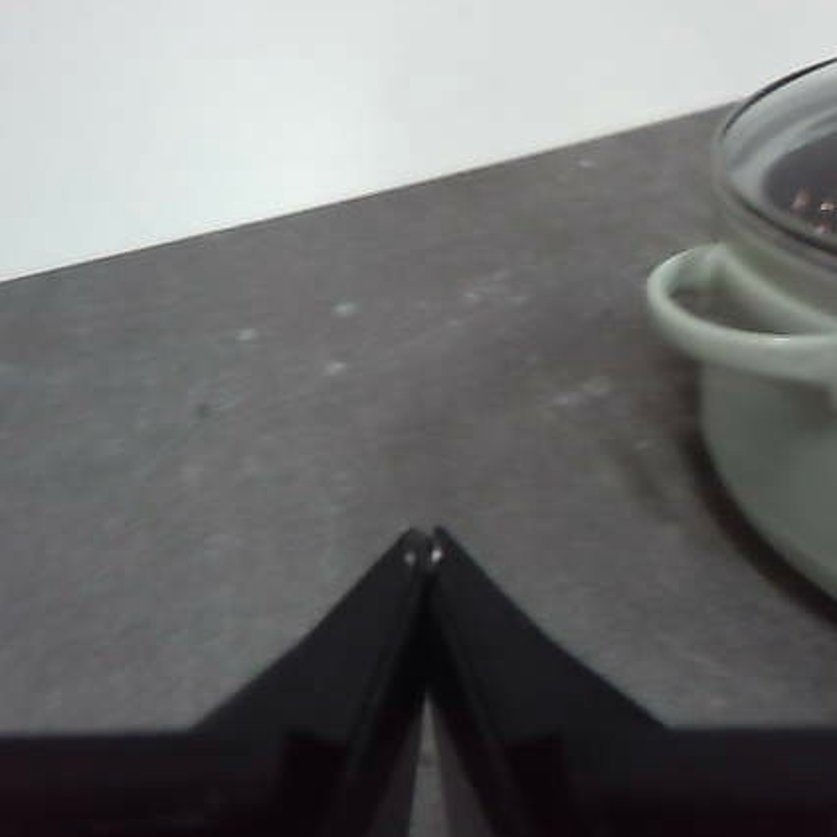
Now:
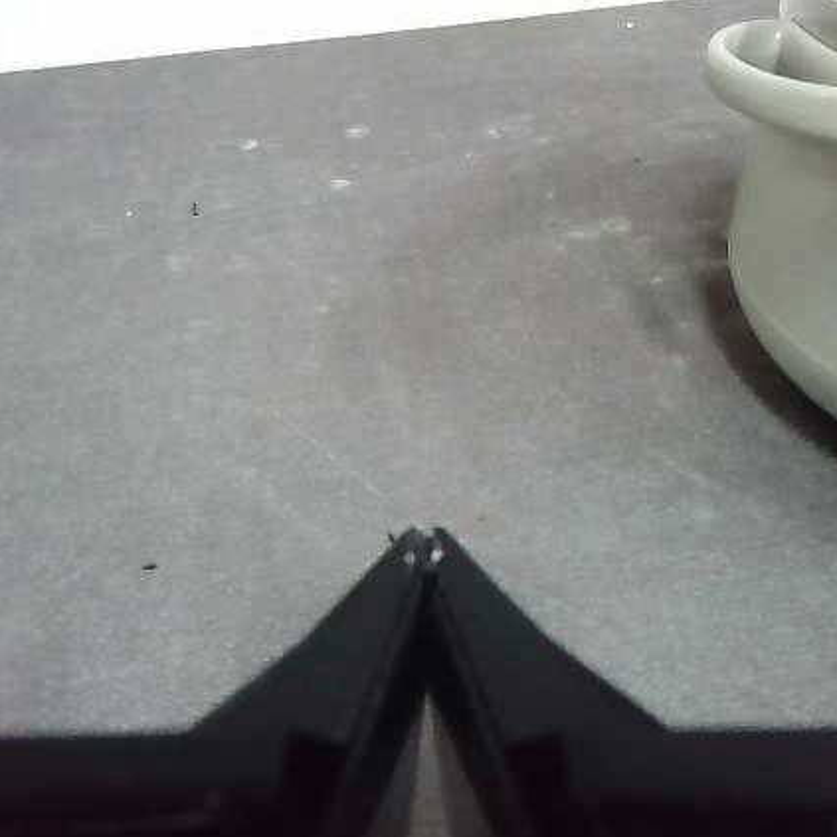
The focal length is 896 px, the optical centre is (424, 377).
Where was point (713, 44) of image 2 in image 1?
[651, 285]
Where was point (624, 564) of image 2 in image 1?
hidden
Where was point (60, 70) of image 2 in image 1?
[62, 271]
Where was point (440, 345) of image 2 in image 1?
hidden
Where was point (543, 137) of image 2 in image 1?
[519, 296]
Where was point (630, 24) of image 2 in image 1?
[586, 163]
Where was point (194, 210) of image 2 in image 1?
[203, 413]
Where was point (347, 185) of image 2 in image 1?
[342, 368]
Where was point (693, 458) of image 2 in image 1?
[697, 637]
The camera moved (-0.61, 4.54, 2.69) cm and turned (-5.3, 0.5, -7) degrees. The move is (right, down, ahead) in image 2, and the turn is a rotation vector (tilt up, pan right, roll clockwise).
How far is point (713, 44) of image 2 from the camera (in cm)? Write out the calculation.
Same point in image 1: (651, 285)
Lens distortion: small
Corrected for the turn = (651, 285) rotated by (5.3, -0.5, 7) degrees = (660, 229)
Disparity in y = 229 − 44 = 185 px
Pixels from centre = 229 − 377 = -148 px
Depth = (focal length × move down − pixels from centre × move ahead) / disparity = (896 × 4.54 − (-148) × 2.69) / 185 = (4067.84 − (-398.12)) / 185 = 4465.96 / 185 = 24.1 cm
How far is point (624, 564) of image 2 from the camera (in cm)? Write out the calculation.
Same point in image 1: hidden, so can't triangulate
Depth ≈ 25.8 cm
